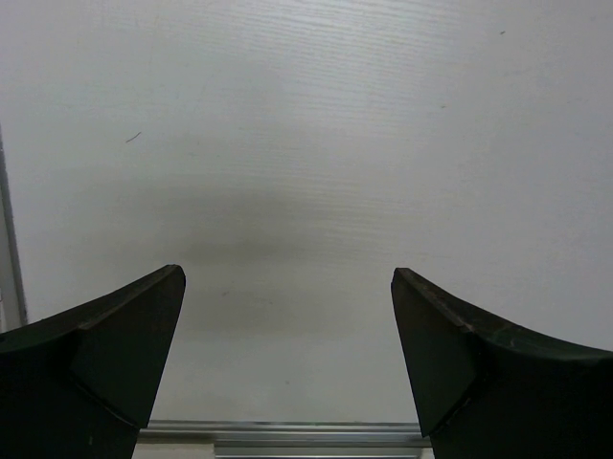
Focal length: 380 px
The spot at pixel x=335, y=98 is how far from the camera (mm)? 261 millimeters
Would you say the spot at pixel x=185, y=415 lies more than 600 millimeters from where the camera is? no
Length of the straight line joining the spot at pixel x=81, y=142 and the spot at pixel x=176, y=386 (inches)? 8.5 inches
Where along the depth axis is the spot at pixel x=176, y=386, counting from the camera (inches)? 13.0 inches
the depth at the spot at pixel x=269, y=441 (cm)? 36.0 centimeters
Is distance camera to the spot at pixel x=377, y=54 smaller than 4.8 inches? no
